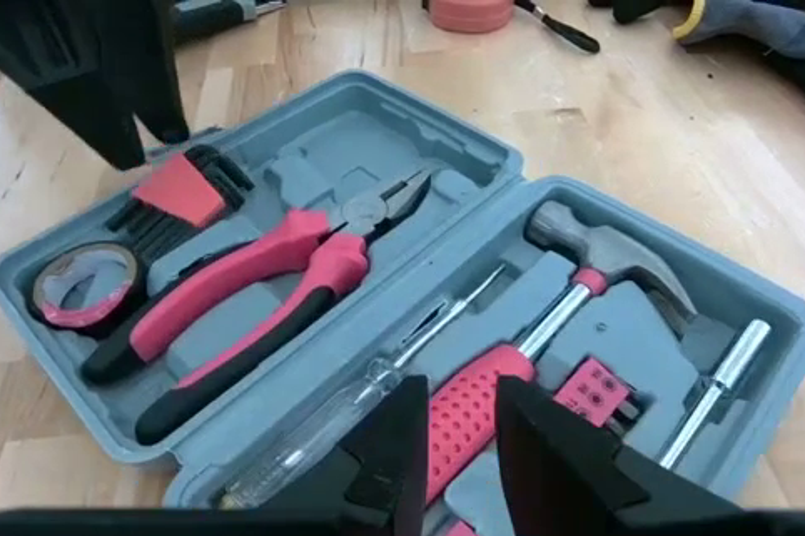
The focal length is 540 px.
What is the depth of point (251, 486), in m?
0.160
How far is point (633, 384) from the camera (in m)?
0.176
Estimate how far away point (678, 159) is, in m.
0.284
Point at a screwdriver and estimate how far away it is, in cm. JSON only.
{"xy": [296, 453], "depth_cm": 16.6}
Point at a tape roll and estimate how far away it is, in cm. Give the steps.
Position in the image: (92, 278)
Endpoints: (52, 326), (129, 249)
Span in pixels = sqrt((129 - 52)^2 + (326 - 249)^2) = 109 px
Actual span: about 4.1 cm
Depth = focal length * actual span / span in pixels = 540 * 4.1 / 109 = 20.3 cm
